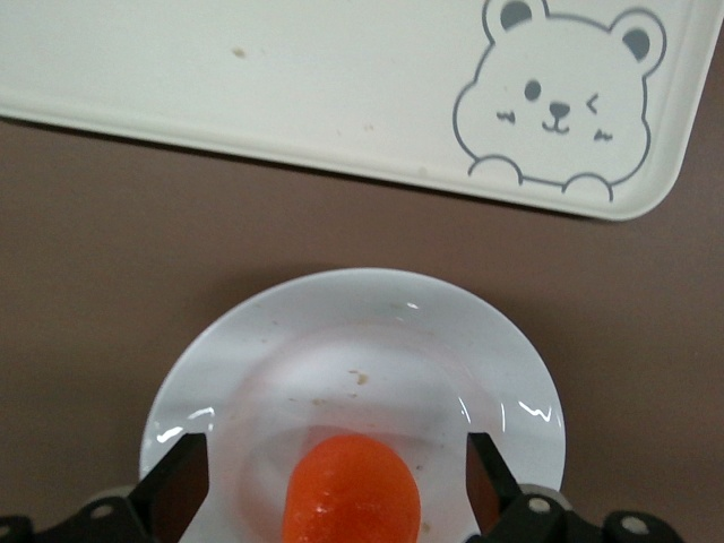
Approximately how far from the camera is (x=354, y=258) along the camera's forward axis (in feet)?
0.81

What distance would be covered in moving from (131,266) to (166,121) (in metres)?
0.08

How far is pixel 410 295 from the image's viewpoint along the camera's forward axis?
21.9 cm

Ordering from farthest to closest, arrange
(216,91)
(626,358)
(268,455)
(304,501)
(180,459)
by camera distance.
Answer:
(626,358) > (268,455) > (216,91) > (304,501) > (180,459)

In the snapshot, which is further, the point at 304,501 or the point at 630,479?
the point at 630,479

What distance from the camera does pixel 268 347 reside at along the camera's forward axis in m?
0.23

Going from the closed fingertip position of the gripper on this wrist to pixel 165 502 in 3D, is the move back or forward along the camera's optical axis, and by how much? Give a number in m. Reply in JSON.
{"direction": "back", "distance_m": 0.044}

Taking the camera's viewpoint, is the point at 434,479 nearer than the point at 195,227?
No

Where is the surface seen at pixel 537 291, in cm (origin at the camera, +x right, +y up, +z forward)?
(10.3, -0.9, 26.1)

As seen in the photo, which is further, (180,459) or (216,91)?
(216,91)

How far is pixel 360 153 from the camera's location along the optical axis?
0.758 ft

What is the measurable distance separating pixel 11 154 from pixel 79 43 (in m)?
0.07

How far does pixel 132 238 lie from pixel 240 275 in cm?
5.9

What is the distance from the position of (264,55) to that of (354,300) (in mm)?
131

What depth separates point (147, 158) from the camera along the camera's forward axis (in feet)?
0.74

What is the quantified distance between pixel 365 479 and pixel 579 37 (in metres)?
0.25

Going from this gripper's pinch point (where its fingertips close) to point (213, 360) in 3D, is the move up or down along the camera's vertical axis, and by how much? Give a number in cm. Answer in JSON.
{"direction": "up", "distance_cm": 2.1}

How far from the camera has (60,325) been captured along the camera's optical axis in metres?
0.24

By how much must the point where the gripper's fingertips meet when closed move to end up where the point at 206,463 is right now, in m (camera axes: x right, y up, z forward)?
(-0.045, -0.003, -0.013)

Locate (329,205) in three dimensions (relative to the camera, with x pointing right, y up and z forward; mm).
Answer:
(-19, 39, 238)

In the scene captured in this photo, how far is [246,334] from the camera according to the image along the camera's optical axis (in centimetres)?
21.5

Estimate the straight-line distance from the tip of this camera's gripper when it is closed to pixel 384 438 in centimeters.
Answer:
10.0

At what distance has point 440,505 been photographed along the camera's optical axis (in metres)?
0.26

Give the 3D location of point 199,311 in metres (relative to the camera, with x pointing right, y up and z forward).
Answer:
(-0.092, -0.020, 0.243)

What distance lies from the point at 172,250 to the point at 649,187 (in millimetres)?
269

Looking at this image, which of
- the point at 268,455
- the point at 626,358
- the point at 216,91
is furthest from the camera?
the point at 626,358

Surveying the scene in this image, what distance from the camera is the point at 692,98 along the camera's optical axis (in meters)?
0.24
